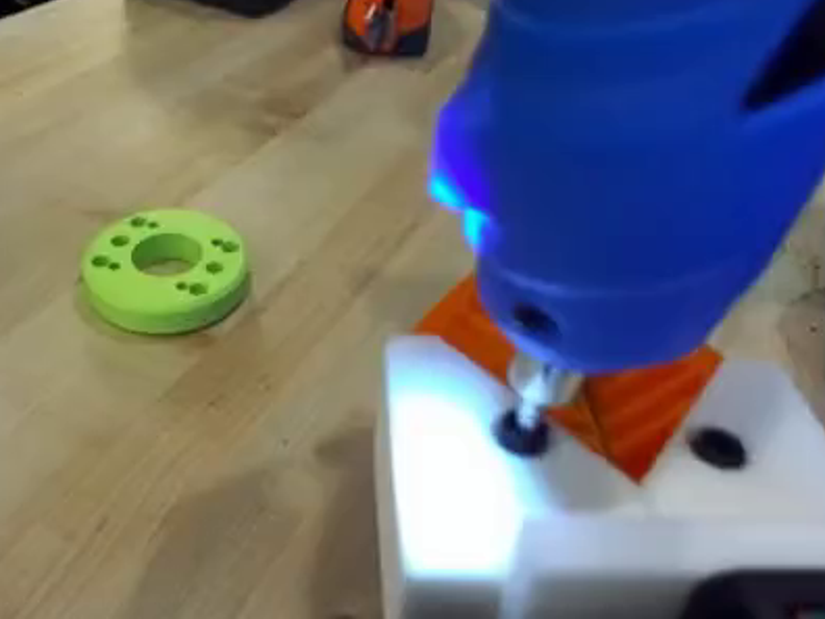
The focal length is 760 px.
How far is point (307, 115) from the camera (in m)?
0.596
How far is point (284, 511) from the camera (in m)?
0.319
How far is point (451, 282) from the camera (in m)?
0.448
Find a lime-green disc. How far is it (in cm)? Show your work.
Location: (163, 265)
Opposite edges: (82, 270), (246, 270)
Size in pixels = 246 − 82 = 164 px
Actual size ≈ 8.6 cm
Distance = focal length × actual size ÷ size in pixels = 760 × 8.6 ÷ 164 = 39.9 cm
